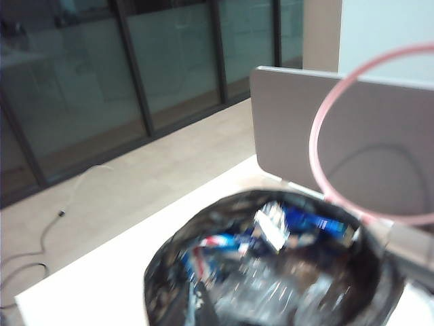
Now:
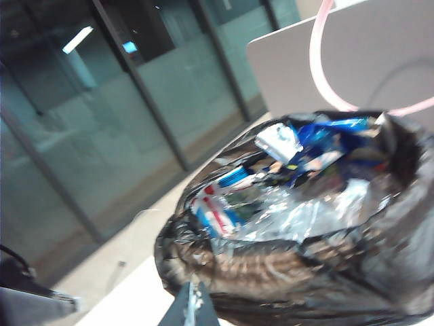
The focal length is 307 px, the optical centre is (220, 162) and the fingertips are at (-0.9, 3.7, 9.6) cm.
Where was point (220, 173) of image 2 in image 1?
[212, 228]
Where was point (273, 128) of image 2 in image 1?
[270, 207]
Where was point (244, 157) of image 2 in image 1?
[236, 217]
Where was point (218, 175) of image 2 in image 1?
[210, 230]
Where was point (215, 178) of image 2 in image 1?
[208, 232]
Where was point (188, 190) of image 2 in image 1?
[183, 237]
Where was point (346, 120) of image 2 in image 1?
[329, 220]
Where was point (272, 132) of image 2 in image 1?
[269, 213]
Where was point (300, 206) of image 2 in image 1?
[275, 288]
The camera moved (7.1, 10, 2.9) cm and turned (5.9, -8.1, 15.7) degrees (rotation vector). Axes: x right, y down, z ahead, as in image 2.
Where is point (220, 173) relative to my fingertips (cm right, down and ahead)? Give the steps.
In image 1: (212, 228)
Lens distortion: small
Without the rotation = (212, 228) rotated by (-5.9, 8.1, -15.7) degrees = (279, 256)
Disparity in y = 256 − 173 = 83 px
Pixels from centre = 256 − 162 = 94 px
Depth = (focal length × move down − pixels from centre × move ahead) ÷ disparity = (307 × 10 − 94 × 2.9) ÷ 83 = (3070 − 272.6) ÷ 83 = 2797.4 ÷ 83 = 33.7 cm
Right of the camera = (x − centre x) × depth ÷ focal length = (220 − 220) × 33.7 ÷ 307 = 0.0 cm
Down from the camera = (y − centre y) × depth ÷ focal length = (173 − 162) × 33.7 ÷ 307 = 1.2 cm
From the fingertips = (right, down, depth) − fingertips = (0.0, 1.2, 33.7) − (-0.9, 3.7, 9.6) = (0.9, -2.5, 24.1) cm
Would the fingertips close on that exact spot? no
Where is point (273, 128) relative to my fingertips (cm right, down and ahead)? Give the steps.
In image 1: (270, 207)
Lens distortion: small
Without the rotation = (270, 207) rotated by (-5.9, 8.1, -15.7) degrees = (332, 219)
Disparity in y = 219 − 128 = 91 px
Pixels from centre = 219 − 162 = 57 px
Depth = (focal length × move down − pixels from centre × move ahead) ÷ disparity = (307 × 10 − 57 × 2.9) ÷ 91 = (3070 − 165.3) ÷ 91 = 2904.7 ÷ 91 = 31.9 cm
Right of the camera = (x − centre x) × depth ÷ focal length = (273 − 220) × 31.9 ÷ 307 = 5.5 cm
Down from the camera = (y − centre y) × depth ÷ focal length = (128 − 162) × 31.9 ÷ 307 = -3.5 cm
From the fingertips = (right, down, depth) − fingertips = (5.5, -3.5, 31.9) − (-0.9, 3.7, 9.6) = (6.4, -7.2, 22.3) cm
Would the fingertips close on that exact spot? no
